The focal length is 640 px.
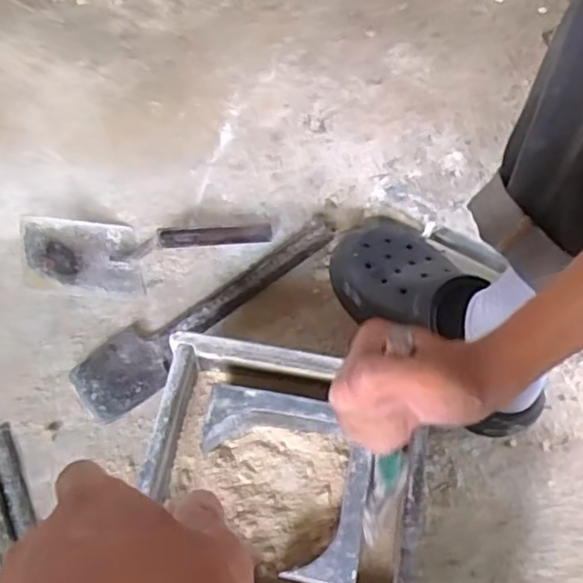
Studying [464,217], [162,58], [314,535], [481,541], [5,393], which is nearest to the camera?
[314,535]

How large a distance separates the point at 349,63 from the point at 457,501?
2.060 feet

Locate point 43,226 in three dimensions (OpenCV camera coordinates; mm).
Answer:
(-282, -74, 728)

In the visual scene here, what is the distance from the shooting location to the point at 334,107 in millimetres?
896

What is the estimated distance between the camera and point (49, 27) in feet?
3.255

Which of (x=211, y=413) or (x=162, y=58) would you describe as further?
(x=162, y=58)

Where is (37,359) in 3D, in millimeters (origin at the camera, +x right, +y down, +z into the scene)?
(-289, 78, 724)

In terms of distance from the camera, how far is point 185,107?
898 mm

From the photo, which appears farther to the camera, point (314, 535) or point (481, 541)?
point (481, 541)

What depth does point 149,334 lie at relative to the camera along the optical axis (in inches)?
28.17

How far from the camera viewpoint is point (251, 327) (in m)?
0.724

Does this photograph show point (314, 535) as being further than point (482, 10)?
No

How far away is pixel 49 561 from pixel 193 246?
62.4 centimetres

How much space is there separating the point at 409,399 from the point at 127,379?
40.6cm

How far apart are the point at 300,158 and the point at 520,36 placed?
1.344 feet

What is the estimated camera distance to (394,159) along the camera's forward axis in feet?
2.805

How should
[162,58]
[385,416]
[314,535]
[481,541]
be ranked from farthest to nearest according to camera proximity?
[162,58] > [481,541] > [314,535] > [385,416]

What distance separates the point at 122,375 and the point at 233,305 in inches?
5.71

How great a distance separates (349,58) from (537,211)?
500 mm

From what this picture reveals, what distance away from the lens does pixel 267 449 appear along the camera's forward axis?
22.84 inches

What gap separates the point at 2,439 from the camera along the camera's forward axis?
67.0cm

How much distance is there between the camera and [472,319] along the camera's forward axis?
591 millimetres

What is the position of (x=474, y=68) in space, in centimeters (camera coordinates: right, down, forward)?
(26.3, -32.0, 94.3)
